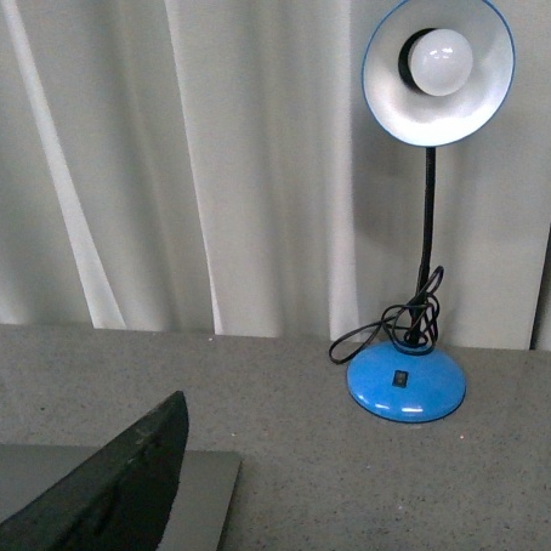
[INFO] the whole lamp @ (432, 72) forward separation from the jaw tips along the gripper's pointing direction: 13 inches
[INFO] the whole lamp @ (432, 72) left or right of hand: right
